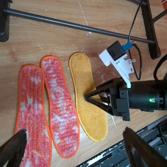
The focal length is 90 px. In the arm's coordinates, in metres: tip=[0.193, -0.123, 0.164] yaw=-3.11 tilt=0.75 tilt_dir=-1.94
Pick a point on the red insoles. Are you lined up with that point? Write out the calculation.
Red insoles: pixel (60, 101)
Going straight down, the gripper lands at: (51, 115)
Offset right in the image ≈ 0.022 m
Offset up in the image ≈ 0.032 m
Image right, in the arm's axes = (cos(yaw), sin(yaw)) = (cos(-3.11), sin(-3.11)) = (-1.000, -0.032)
Image up, in the arm's axes = (-sin(yaw), cos(yaw)) = (0.032, -1.000)
Move = offset right × image right + offset up × image up = 0.022 × (-1.000, -0.032) + 0.032 × (0.032, -1.000) = (-0.021, -0.033) m
Target = tip + move = (0.193, -0.123) + (-0.021, -0.033) = (0.172, -0.156) m
Distance to move = √((-0.021)² + (-0.033)²) = 0.039 m
Lined up (within 0.02 m)? 0.039 ≥ 0.02, so no
